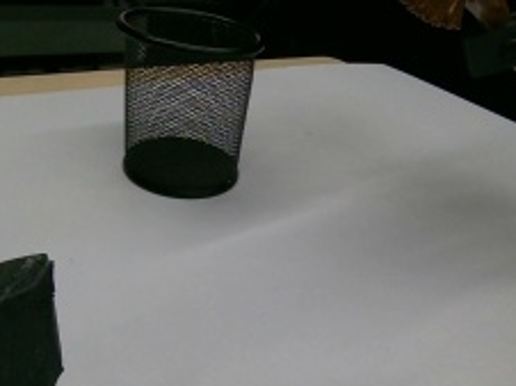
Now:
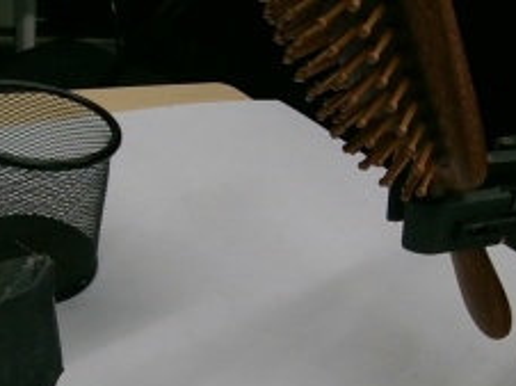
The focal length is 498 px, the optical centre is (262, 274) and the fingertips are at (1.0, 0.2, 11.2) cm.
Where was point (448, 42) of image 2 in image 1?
out of view
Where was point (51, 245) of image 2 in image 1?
[200, 158]
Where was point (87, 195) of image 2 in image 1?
[234, 104]
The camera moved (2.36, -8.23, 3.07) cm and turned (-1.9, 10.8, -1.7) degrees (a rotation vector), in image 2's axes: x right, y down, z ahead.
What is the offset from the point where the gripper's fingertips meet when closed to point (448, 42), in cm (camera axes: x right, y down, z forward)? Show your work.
Match in image 1: out of view, so can't triangulate
Depth by eye ≈ 13.5 cm
Right of the camera = (x − centre x) × depth ÷ focal length = (448 − 262) × 13.5 ÷ 498 = 5.0 cm
Down from the camera = (y − centre y) × depth ÷ focal length = (42 − 274) × 13.5 ÷ 498 = -6.3 cm
Offset = (right, down, depth) − fingertips = (5.0, -6.3, 13.5) − (1.0, 0.2, 11.2) = (4.0, -6.5, 2.3) cm
Is that point where the fingertips would close? no
